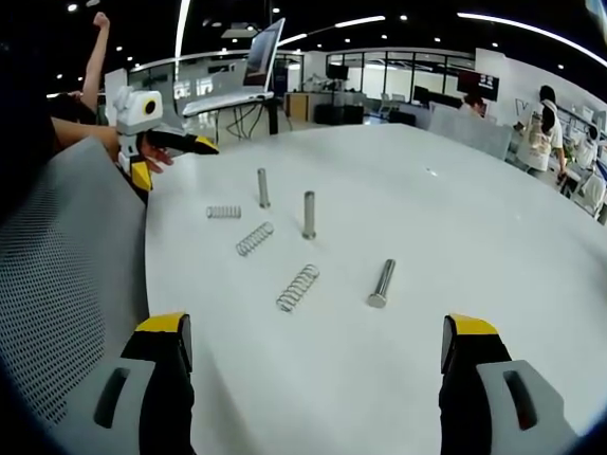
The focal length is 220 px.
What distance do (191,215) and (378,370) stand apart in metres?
0.32

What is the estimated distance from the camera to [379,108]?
15.694 feet

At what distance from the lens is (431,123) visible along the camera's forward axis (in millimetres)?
980

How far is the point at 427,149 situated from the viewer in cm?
65.5

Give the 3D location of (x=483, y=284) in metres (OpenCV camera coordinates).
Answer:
(0.210, 0.068, 0.194)

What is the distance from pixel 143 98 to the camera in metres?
0.23

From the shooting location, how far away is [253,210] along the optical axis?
328 mm

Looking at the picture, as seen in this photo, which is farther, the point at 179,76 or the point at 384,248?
the point at 179,76

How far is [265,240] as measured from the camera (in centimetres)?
27.0

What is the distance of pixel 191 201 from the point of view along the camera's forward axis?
0.36 metres

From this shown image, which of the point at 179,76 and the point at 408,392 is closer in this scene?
the point at 408,392

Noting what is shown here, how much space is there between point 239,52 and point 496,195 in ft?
20.21

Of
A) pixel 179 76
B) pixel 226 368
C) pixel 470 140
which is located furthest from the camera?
pixel 179 76

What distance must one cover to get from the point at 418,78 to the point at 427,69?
0.37m

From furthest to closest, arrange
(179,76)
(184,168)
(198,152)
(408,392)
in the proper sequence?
(179,76), (184,168), (198,152), (408,392)

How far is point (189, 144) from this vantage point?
0.29 metres

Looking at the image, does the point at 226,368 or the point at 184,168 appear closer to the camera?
the point at 226,368

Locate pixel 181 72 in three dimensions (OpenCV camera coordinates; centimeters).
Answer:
(-301.4, -373.4, 388.6)

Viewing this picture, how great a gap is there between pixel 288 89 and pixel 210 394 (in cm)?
610.4

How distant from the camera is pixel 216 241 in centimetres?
26.7

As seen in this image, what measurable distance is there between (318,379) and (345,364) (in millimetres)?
23

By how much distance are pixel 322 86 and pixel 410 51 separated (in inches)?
97.60

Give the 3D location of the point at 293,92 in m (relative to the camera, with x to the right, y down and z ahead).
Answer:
(-0.258, -3.221, 4.679)
